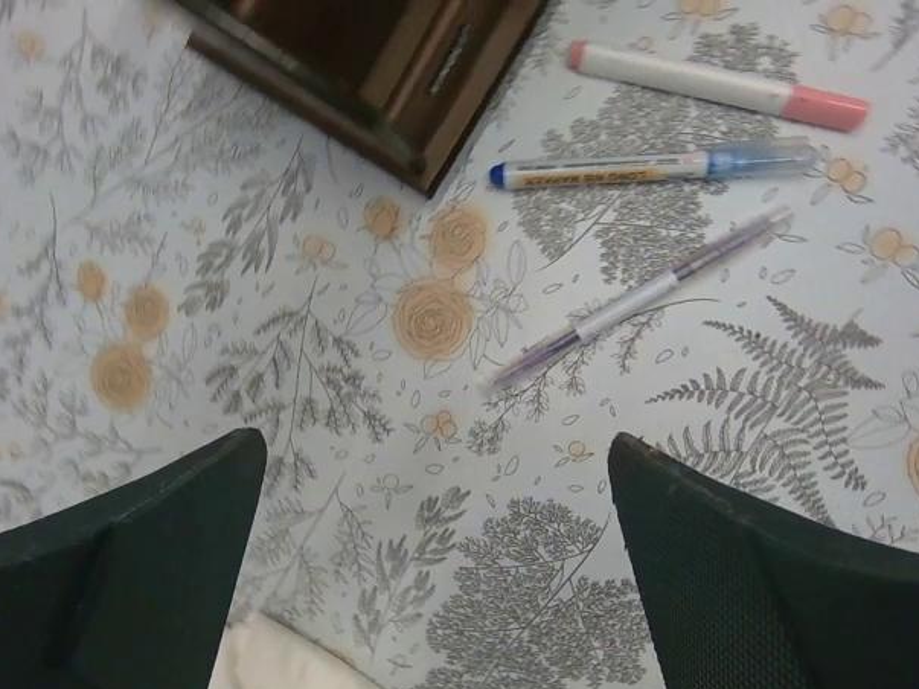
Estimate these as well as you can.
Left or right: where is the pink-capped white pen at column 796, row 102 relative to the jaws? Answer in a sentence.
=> Aligning the TCP with the pink-capped white pen at column 796, row 102 requires a shift to the right.
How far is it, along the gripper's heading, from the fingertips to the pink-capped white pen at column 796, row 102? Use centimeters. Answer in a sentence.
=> To be level with the pink-capped white pen at column 796, row 102, the gripper must still advance 16 cm.
